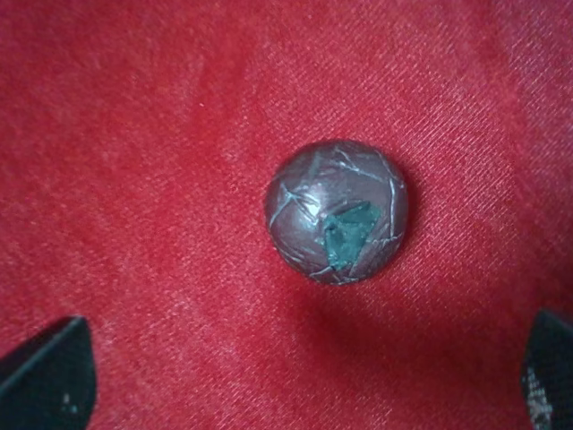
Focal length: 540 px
Estimate the camera's range to the ball near (336,212).
18.7 cm
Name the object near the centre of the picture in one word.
Ball
Estimate the distance that separates the point at (149,246) and the point at (402,80).
12.9 cm
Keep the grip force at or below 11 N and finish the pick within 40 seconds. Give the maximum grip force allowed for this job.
11 N
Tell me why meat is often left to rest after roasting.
So it keeps more juice when cut
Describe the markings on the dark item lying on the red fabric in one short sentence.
It has thin, pale, crease-like lines and an irregular teal patch.
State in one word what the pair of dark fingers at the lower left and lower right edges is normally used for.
Gripping
Between the point at (412,390) and the point at (380,394), what's the distance?
1.2 cm
